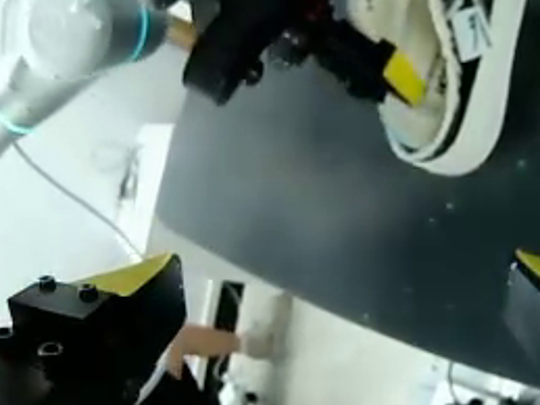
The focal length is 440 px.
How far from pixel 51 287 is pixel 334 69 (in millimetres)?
261

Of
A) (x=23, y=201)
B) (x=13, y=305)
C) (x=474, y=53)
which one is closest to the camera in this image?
(x=13, y=305)

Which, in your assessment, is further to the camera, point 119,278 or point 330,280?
point 330,280

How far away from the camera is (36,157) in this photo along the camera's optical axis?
144.7cm

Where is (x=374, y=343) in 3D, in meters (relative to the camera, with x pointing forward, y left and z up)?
(1.295, -0.301, -0.444)

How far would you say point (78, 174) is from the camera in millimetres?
1535

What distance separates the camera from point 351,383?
134.7 cm

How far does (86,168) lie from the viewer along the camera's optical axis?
60.88 inches

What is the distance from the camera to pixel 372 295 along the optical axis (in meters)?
0.361

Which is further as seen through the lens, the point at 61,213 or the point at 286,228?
the point at 61,213

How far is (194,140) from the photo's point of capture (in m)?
0.768

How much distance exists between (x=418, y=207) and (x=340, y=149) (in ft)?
0.395

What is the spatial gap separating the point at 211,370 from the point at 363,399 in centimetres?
80.6

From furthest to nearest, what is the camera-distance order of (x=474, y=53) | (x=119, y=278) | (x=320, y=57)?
(x=320, y=57) → (x=474, y=53) → (x=119, y=278)

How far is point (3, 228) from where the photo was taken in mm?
1419

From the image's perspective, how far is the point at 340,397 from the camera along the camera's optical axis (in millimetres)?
1371

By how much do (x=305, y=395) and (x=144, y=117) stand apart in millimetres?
1174

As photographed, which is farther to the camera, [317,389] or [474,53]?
[317,389]

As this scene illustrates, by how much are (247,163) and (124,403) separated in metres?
0.506

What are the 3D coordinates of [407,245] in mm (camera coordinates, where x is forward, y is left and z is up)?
(339, -107, -36)

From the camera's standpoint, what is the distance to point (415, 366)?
114.9cm

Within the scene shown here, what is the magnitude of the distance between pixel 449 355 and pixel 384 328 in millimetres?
66

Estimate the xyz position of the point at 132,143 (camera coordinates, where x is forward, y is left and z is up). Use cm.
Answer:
(160.8, 52.3, 20.4)
